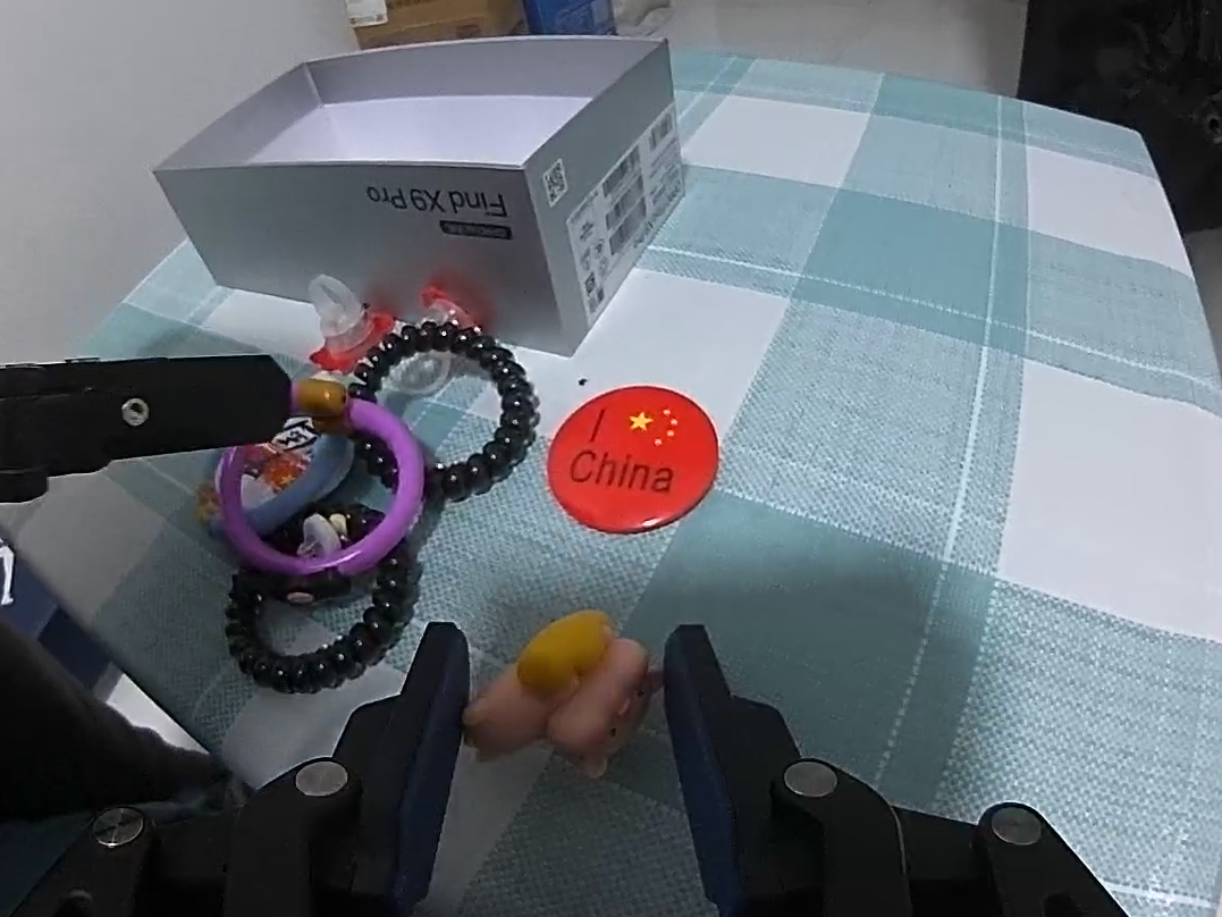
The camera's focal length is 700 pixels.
To be in the horizontal centre of the wrist-camera image, the black backpack seen at (1102, 50) would need to be nudged to the left.
Since the black backpack seen at (1102, 50) won't move, the grey box seen at (508, 174) must go to the right in the image to meet it.
In the photo, the black backpack seen at (1102, 50) appears, relative to the red badge, more to the right.
Horizontally in the image, the grey box seen at (508, 174) is, relative to the teal checked cloth seen at (962, 543), to the left.
